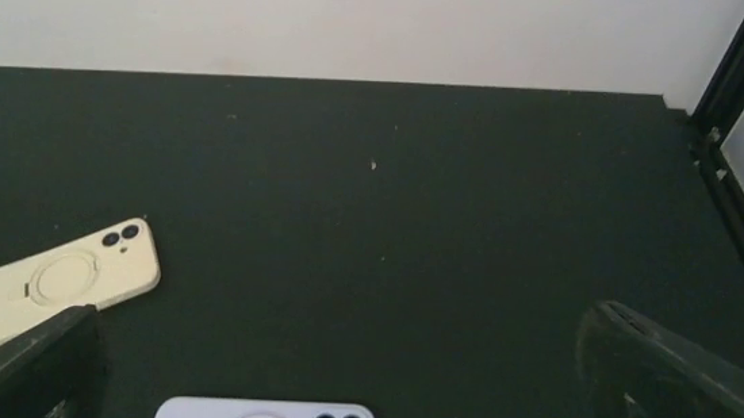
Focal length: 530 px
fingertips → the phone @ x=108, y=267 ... 411 mm
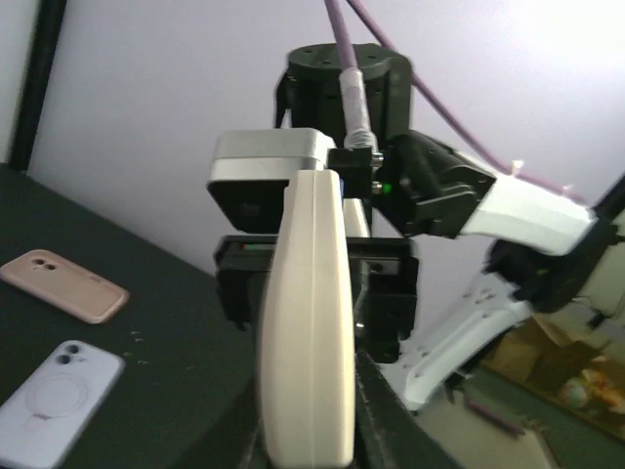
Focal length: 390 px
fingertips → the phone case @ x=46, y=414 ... 442 mm
